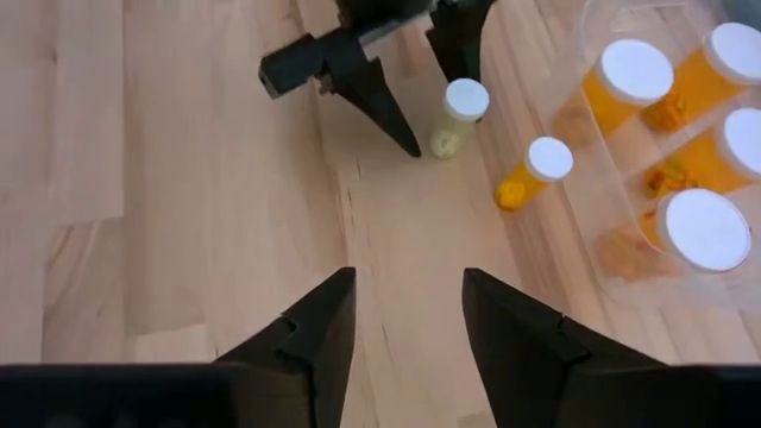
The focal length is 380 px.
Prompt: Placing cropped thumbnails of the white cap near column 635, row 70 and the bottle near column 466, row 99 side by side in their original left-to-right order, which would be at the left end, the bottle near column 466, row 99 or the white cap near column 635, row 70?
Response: The bottle

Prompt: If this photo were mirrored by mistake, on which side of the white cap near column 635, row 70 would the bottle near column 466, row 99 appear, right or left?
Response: Right

